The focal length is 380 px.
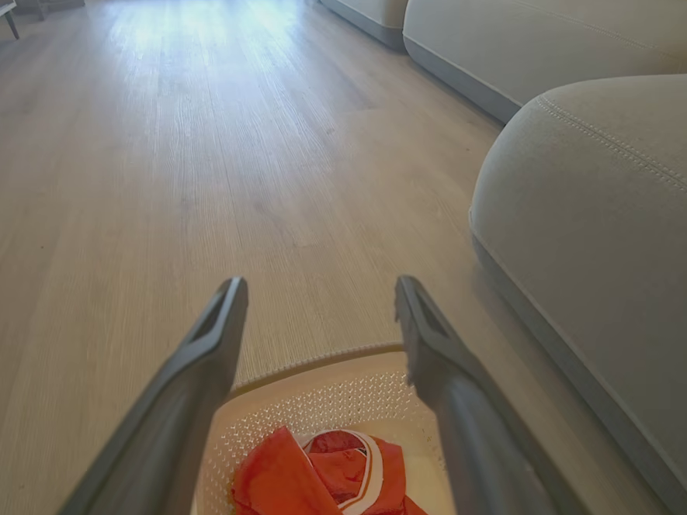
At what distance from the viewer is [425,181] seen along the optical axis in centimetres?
95.1

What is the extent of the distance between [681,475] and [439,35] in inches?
53.28

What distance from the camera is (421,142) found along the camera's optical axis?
1.095 metres

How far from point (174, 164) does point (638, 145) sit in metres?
0.966

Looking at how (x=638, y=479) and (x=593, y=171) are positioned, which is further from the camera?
(x=638, y=479)

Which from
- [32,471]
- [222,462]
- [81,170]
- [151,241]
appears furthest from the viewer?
[81,170]

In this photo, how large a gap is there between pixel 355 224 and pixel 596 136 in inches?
19.03

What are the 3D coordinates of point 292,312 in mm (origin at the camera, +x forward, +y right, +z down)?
(651, -88, 93)

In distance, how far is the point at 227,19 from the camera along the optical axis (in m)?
2.111

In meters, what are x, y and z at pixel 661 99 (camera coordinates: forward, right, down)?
(0.428, 0.368, -0.183)

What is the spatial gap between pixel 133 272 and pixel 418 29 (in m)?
1.322

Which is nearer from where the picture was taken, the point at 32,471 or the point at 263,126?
the point at 32,471

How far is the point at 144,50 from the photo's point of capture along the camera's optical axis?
5.489ft

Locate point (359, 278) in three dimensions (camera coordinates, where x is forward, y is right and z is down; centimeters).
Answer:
(70.9, 2.8, 4.0)

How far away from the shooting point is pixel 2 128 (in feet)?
3.690

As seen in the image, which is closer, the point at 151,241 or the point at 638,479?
the point at 638,479

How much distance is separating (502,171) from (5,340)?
0.820 meters

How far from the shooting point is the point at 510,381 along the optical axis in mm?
572

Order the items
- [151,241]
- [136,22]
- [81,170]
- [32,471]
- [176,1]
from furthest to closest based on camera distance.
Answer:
[176,1] > [136,22] > [81,170] > [151,241] > [32,471]

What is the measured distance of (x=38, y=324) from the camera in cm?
62.0

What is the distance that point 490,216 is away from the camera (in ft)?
1.901

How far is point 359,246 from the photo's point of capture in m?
0.776

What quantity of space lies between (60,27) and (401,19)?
1.915 metres
